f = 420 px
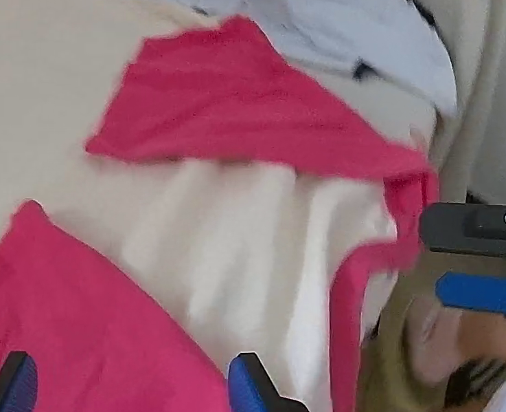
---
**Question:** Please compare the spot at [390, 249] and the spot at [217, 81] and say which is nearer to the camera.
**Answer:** the spot at [390, 249]

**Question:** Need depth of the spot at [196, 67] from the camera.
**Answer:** 0.387 m

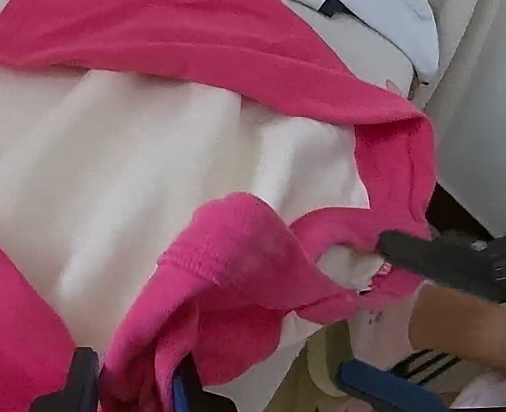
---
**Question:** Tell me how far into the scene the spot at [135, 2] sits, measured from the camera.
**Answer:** 0.253 m

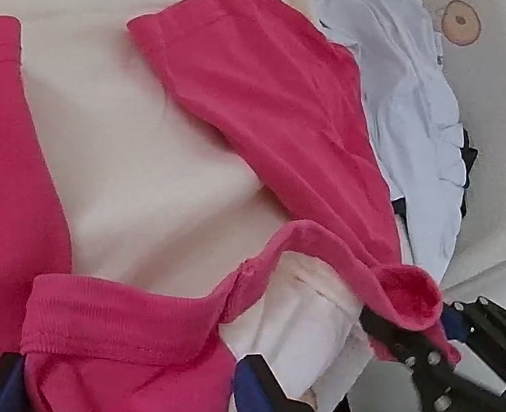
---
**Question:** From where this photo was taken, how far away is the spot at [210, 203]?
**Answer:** 0.190 m

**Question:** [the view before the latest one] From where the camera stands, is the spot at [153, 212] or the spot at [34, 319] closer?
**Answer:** the spot at [34, 319]

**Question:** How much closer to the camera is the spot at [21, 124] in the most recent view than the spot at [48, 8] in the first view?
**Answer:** 0.313 m

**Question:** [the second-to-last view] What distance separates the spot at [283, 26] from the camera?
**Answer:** 0.259 m

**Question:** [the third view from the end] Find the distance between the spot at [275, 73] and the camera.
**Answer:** 0.378 m

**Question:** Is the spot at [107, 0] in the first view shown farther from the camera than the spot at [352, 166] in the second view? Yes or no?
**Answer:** yes

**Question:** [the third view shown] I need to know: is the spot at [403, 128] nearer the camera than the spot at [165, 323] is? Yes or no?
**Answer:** no

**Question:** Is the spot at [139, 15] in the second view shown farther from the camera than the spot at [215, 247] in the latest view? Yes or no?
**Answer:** yes

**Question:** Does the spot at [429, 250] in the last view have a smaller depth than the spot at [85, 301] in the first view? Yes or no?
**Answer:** no

